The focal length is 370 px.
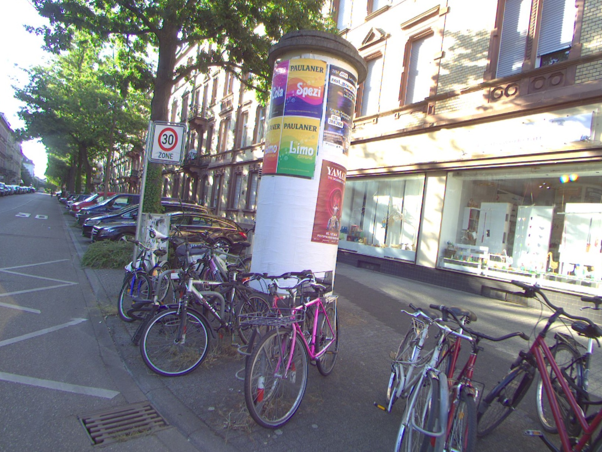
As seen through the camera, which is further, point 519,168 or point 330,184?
point 519,168

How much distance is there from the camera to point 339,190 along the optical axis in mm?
5843

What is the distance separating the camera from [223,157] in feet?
84.6

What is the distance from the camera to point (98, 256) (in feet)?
29.5

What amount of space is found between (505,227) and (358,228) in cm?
537

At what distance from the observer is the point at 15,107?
27420 mm

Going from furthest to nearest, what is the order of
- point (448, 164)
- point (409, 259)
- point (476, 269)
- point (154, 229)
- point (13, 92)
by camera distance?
point (13, 92) > point (409, 259) > point (448, 164) > point (476, 269) > point (154, 229)

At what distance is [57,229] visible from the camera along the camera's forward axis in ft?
59.0

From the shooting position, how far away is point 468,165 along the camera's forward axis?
9626 mm

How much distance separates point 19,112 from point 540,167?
31509 millimetres

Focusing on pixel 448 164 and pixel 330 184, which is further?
pixel 448 164

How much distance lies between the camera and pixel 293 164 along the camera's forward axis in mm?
5602

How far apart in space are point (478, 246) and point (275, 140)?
23.8 ft

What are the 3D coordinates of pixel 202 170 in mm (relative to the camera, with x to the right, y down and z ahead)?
(-7646, -4135, 29670)

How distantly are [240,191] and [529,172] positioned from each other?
16692 millimetres

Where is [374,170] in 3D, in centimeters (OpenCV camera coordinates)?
(252, -184, 1263)

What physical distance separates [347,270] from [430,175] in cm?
392

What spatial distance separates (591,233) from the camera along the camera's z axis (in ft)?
25.8

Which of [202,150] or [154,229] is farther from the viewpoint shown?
[202,150]

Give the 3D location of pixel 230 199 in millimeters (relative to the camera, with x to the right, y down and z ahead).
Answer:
(-4512, -1652, 24387)

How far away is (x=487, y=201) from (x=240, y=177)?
15.9 m

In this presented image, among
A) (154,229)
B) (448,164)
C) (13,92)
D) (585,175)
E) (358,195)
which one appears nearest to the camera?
(154,229)

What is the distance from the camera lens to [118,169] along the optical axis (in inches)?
2845
